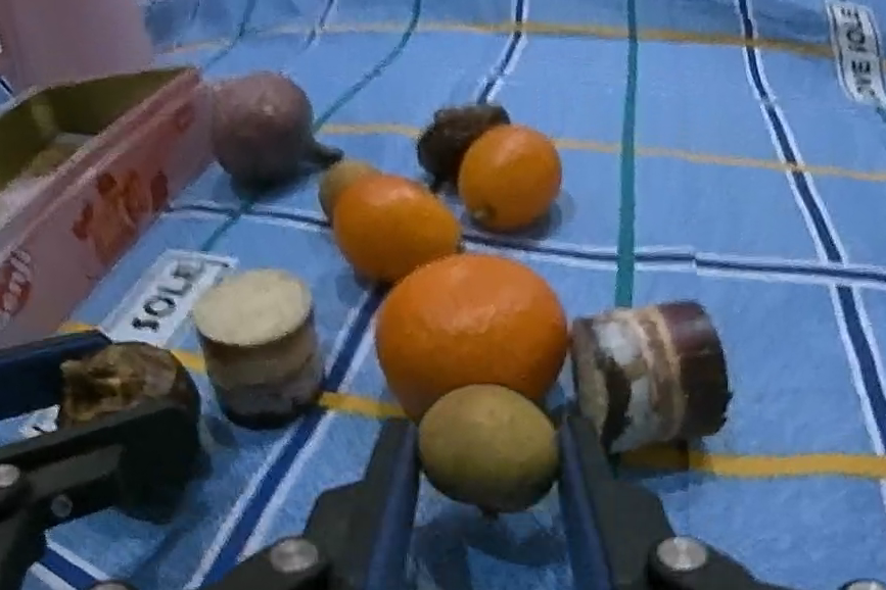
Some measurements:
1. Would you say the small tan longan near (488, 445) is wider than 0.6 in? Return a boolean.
true
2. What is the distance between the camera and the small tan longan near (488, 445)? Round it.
11 cm
